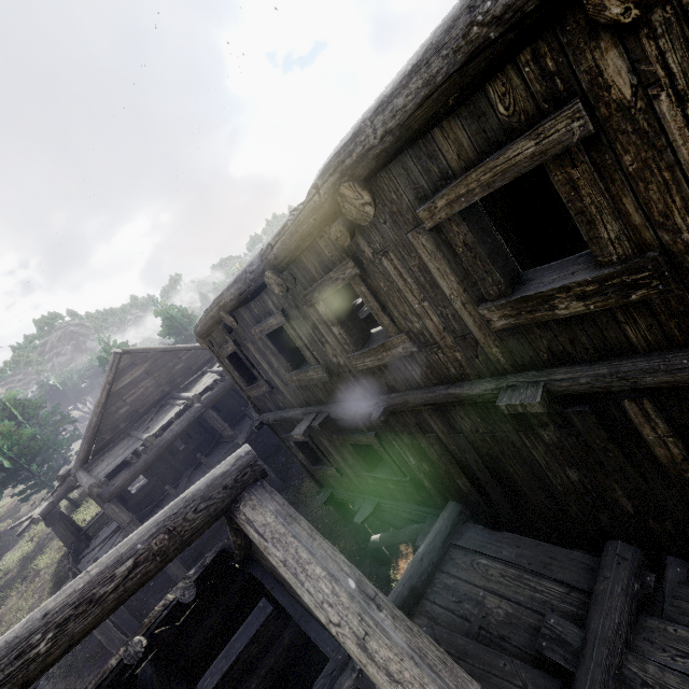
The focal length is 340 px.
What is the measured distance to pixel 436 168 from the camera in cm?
290

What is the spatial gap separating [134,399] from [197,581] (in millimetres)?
12023

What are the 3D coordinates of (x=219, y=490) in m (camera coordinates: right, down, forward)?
(-1.29, 1.50, 3.55)

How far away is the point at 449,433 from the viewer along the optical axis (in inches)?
193

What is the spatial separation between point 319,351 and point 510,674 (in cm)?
441

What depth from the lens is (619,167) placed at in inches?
87.0

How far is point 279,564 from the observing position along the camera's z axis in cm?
316

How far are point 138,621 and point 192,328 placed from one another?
2403 centimetres

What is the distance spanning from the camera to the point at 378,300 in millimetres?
4199

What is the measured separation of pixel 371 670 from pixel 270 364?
5.42m

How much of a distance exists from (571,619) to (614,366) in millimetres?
2683

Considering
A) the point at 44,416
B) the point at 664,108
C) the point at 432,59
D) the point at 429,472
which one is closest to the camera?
the point at 664,108

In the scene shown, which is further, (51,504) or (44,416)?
(44,416)

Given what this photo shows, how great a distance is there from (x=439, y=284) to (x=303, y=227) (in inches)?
70.0

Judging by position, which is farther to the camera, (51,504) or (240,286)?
(51,504)

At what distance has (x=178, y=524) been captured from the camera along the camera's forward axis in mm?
3324

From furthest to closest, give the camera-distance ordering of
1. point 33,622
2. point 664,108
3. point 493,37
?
point 33,622 > point 493,37 > point 664,108

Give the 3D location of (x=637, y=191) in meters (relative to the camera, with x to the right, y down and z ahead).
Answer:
(1.90, -0.99, 2.23)

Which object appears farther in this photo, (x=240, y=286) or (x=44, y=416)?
(x=44, y=416)

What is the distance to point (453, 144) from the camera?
8.93 ft

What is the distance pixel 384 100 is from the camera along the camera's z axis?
9.25ft

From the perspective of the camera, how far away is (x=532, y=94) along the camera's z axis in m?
2.26

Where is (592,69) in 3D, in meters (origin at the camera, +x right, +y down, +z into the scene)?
(1.47, -1.63, 2.04)
